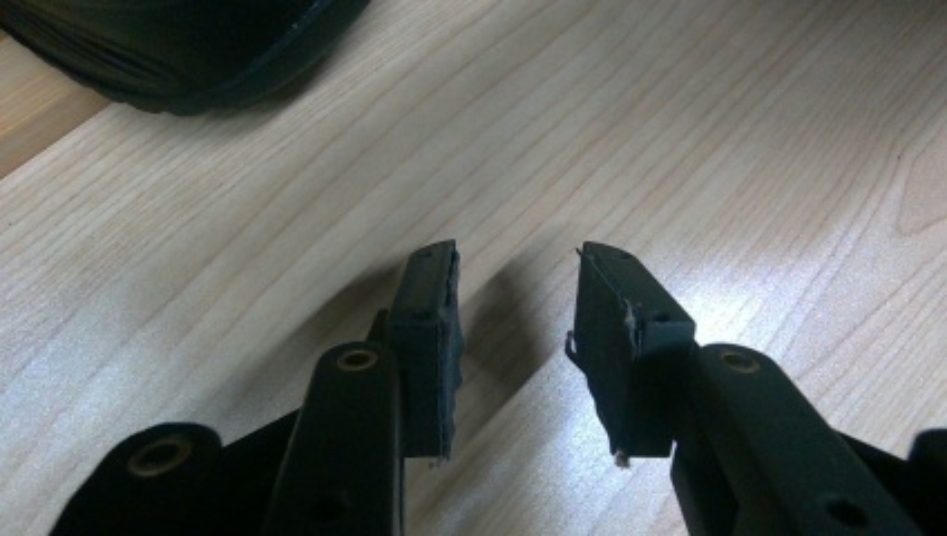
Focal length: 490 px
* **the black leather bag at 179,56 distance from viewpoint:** 9.1 cm.
